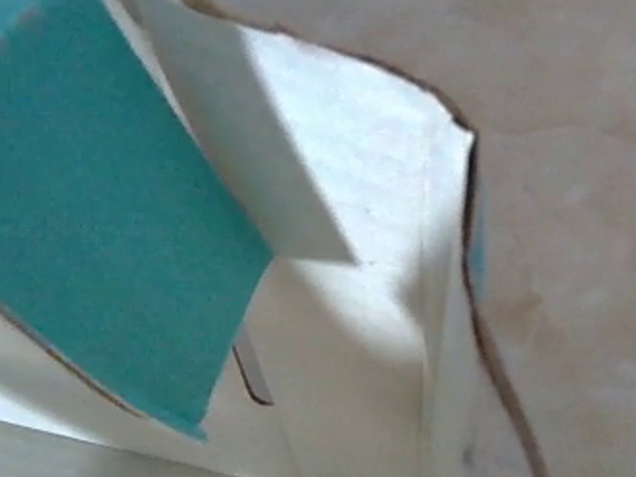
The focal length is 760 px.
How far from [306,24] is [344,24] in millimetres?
11

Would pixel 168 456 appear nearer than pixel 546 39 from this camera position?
Yes

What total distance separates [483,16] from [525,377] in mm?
98

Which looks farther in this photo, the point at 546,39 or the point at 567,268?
the point at 546,39

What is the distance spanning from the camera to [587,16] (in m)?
0.197

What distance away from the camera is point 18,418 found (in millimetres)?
174

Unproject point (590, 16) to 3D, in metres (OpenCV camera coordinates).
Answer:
(0.074, -0.060, 0.197)

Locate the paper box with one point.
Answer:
(354, 299)

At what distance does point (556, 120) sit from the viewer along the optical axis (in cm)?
18.9

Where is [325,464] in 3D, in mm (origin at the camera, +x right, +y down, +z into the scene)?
(2, 46, 155)

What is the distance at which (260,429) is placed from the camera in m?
0.157

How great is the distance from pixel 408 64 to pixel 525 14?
35mm

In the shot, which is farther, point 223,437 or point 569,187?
point 569,187

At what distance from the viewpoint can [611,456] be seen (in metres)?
0.160

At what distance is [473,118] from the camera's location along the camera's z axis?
0.193 m

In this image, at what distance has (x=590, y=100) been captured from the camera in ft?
0.619

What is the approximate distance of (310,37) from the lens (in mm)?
208
